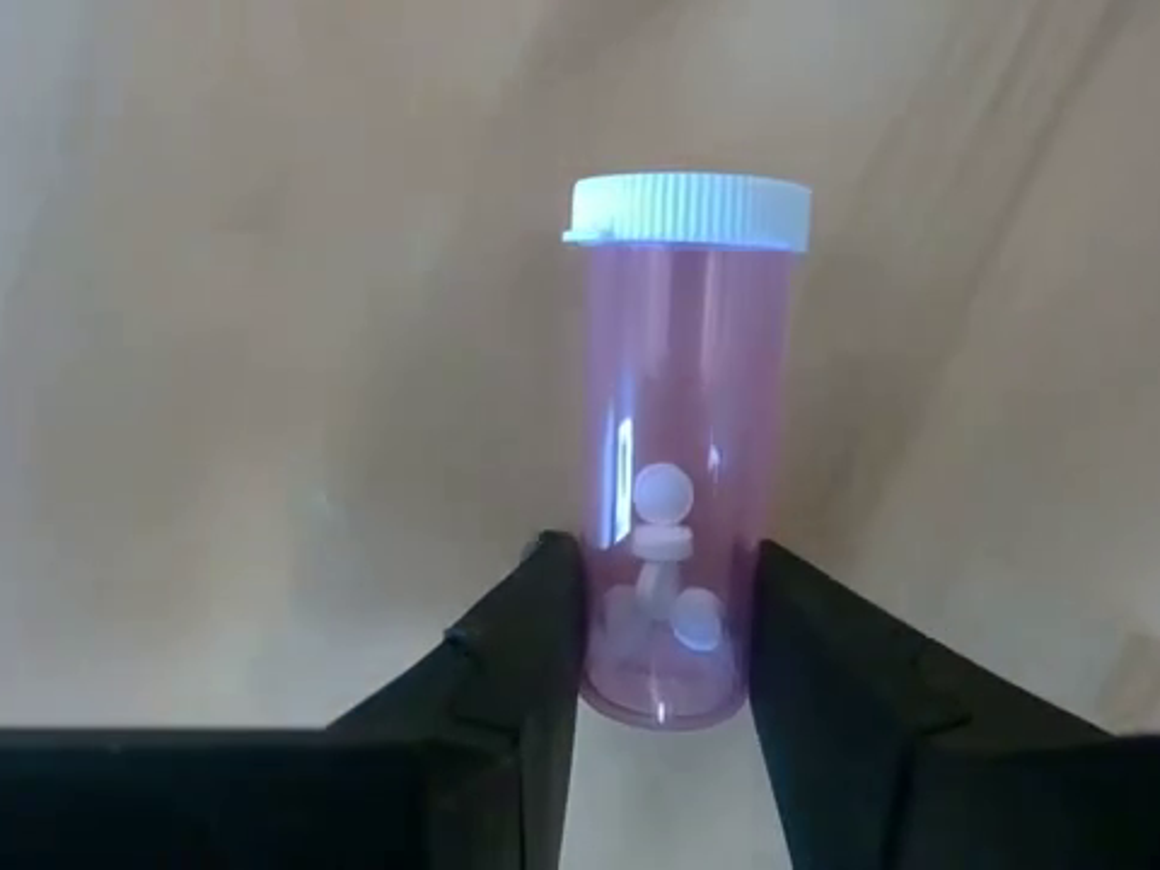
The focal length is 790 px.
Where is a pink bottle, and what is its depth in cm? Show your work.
Position in the image: (675, 448)
Opposite edges: (686, 172), (686, 728)
Size in the image = 728 - 172 = 556 px
True size ≈ 6.6 cm
Distance = focal length * true size / size in the image = 790 * 6.6 / 556 = 9.4 cm
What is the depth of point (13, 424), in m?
0.106
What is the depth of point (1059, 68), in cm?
11.1
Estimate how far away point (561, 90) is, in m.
0.105
